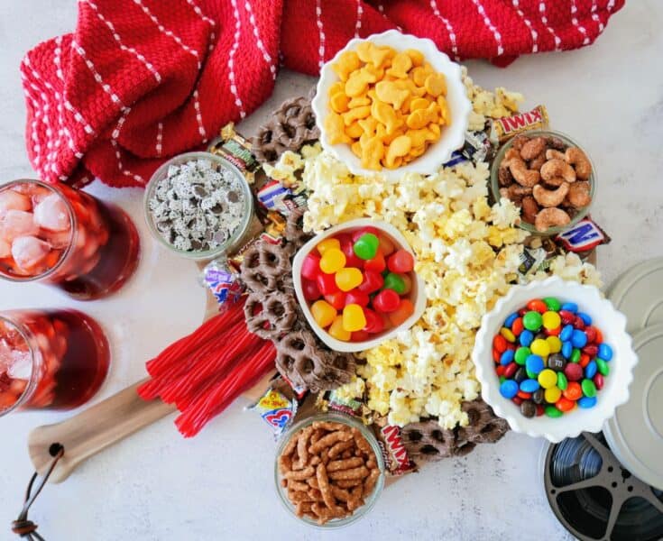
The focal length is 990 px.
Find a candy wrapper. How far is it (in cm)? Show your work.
Pixel: (518, 124)
Edge pixels: (490, 133), (547, 114)
Apparent size = sqrt((547 - 490)**2 + (133 - 114)**2) = 60 px
Real size ~ 4.9 cm
Depth = focal length * real size / apparent size = 990 * 4.9 / 60 = 80.8 cm
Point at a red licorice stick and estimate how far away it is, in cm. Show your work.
Pixel: (225, 390)
Edge pixels: (179, 431), (274, 349)
Apparent size = sqrt((274 - 179)**2 + (431 - 349)**2) = 125 px
Real size ~ 10.1 cm
Depth = focal length * real size / apparent size = 990 * 10.1 / 125 = 80.0 cm
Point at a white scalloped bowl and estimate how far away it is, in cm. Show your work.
Pixel: (611, 338)
Edge pixels: (490, 311), (621, 403)
Apparent size = sqrt((621 - 490)**2 + (403 - 311)**2) = 160 px
Real size ~ 12.0 cm
Depth = focal length * real size / apparent size = 990 * 12.0 / 160 = 74.2 cm
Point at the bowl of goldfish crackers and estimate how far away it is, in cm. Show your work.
Pixel: (391, 105)
Edge pixels: (316, 96), (467, 114)
Apparent size = sqrt((467 - 316)**2 + (114 - 96)**2) = 152 px
Real size ~ 11.7 cm
Depth = focal length * real size / apparent size = 990 * 11.7 / 152 = 76.2 cm
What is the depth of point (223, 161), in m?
0.797
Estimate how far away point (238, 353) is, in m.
0.798
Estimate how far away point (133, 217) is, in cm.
86.0
